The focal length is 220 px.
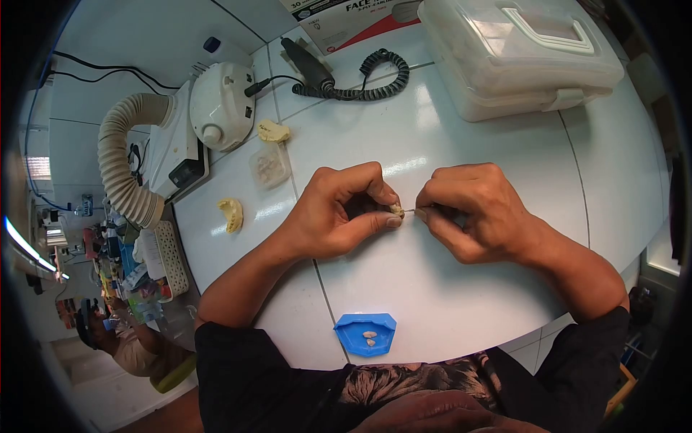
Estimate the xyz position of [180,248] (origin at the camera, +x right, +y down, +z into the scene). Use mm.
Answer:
(-397, 91, 405)

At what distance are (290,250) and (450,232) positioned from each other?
160 millimetres

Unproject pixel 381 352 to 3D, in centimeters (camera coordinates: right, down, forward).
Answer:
(4.4, 19.3, 25.3)

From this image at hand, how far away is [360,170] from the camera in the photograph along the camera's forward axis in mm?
195

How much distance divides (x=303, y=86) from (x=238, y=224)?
0.753 ft

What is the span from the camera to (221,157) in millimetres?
342

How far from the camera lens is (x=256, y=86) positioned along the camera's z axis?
0.28 meters

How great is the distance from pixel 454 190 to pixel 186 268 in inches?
21.66

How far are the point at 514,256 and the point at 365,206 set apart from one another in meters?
0.17

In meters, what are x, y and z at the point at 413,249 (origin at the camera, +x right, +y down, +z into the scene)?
(0.076, 0.047, 0.252)

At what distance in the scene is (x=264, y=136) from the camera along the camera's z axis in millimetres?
291

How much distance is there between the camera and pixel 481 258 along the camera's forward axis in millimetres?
173

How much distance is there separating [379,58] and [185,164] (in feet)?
1.13

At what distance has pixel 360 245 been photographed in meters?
0.27

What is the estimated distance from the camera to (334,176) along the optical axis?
0.649 feet

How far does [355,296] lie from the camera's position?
0.28 meters

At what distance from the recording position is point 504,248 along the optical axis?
0.16 meters
